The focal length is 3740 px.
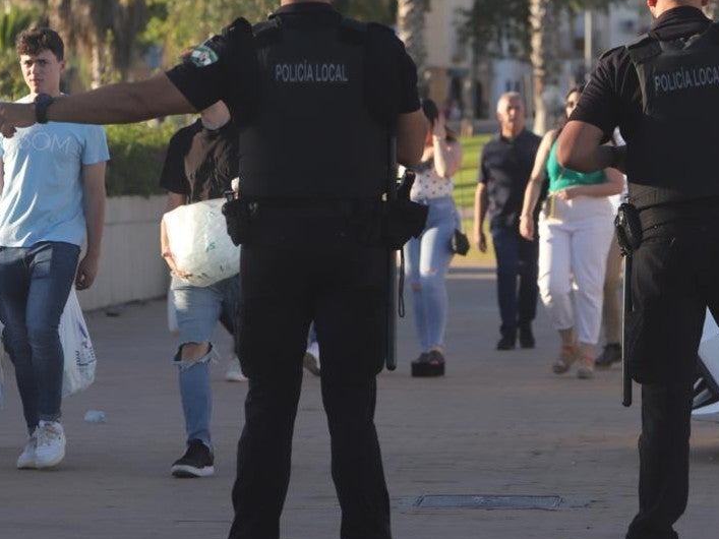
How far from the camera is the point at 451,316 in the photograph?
3180cm

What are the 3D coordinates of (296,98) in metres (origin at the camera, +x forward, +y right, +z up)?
(10.11, -0.17, 0.46)

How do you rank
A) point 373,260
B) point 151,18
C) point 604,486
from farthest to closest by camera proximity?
point 151,18
point 604,486
point 373,260

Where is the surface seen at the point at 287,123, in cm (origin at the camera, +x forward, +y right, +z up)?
(1013, -20, 40)

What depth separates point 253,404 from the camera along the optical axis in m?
10.5

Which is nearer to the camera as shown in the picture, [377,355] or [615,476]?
[377,355]

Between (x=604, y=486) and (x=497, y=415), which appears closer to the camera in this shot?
(x=604, y=486)

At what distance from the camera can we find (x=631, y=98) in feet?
35.5

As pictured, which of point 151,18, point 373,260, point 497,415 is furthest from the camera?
point 151,18

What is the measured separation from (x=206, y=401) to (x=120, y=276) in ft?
60.7

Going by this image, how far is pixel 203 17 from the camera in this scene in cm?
4761

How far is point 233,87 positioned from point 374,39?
418 millimetres

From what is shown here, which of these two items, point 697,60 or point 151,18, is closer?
point 697,60

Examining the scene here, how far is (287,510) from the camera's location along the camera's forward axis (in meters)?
13.4

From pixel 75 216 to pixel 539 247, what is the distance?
9.54 m

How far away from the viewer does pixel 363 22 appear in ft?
33.9

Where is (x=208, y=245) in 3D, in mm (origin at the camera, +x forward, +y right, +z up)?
(14949, -603, 96)

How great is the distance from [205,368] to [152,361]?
375 inches

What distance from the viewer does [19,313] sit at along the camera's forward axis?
15192mm

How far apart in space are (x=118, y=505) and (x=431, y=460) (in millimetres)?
2629

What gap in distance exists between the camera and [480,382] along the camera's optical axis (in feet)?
72.0

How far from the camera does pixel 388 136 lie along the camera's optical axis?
1039 centimetres

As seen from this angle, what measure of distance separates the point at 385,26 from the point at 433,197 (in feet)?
43.3
